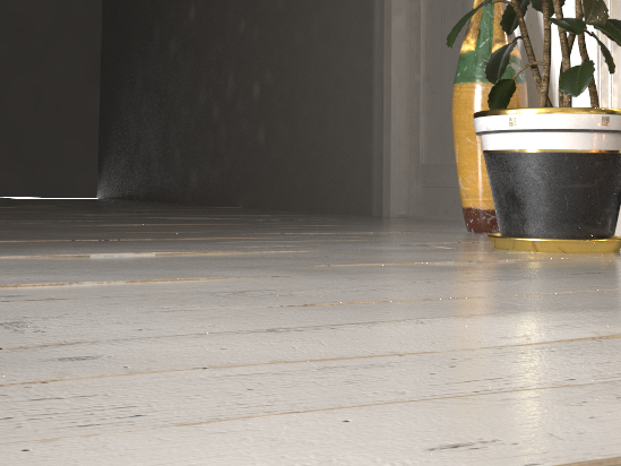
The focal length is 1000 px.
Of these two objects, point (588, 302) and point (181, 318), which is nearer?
point (181, 318)

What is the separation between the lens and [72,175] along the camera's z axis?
8.13 meters

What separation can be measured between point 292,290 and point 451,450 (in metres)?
0.78

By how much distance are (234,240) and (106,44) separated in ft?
19.8

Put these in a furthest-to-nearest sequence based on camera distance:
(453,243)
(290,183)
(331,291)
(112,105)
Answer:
(112,105) → (290,183) → (453,243) → (331,291)

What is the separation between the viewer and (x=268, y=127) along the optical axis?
524cm

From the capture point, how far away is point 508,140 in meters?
2.08

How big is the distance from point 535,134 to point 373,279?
0.75 m

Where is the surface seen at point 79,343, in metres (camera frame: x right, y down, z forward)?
(-0.19, 0.09, 0.85)

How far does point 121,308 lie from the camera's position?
108 cm

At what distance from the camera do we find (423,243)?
7.64ft

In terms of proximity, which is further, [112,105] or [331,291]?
[112,105]

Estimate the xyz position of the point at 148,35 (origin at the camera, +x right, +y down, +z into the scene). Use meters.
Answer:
(-1.16, -1.40, 7.03)

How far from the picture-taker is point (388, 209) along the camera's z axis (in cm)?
427

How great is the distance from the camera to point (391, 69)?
4226 mm

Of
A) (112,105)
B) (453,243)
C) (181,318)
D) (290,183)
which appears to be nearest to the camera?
(181,318)

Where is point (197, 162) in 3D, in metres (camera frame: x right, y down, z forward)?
(-0.70, -0.44, 6.16)

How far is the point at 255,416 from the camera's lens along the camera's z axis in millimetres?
576

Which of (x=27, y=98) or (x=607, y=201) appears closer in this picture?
(x=607, y=201)

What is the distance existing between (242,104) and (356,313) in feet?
15.0

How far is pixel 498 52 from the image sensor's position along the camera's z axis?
7.61 feet

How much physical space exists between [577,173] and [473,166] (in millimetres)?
743

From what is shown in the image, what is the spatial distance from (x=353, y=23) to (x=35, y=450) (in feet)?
13.3
